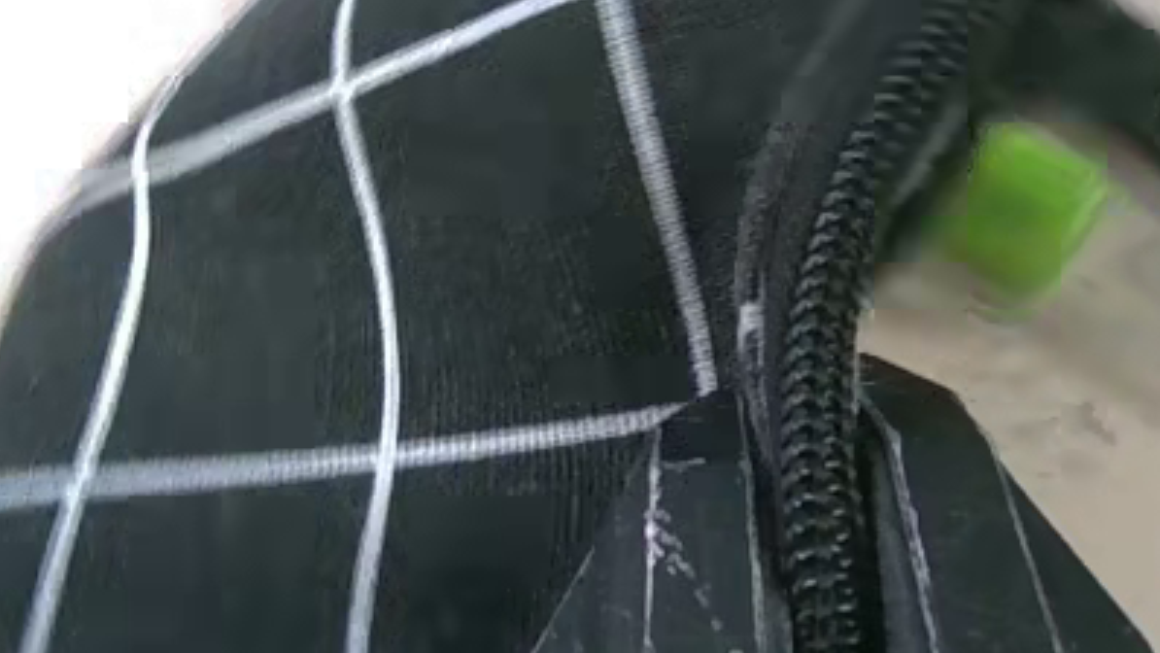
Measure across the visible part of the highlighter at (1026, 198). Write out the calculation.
Real size ≈ 2.6 cm
Endpoints: (978, 279), (1060, 142)
Size in the image = √((1060 - 978)² + (279 - 142)²) = 160 px
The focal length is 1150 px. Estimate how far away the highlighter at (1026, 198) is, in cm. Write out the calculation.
Depth = focal length × real size / size in the image = 1150 × 2.6 / 160 = 18.7 cm
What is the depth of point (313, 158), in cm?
13.8
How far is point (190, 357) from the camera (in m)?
0.130
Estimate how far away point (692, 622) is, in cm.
6.4
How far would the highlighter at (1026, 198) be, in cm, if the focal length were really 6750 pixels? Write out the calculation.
Depth = focal length × real size / size in the image = 6750 × 2.6 / 160 = 109.7 cm
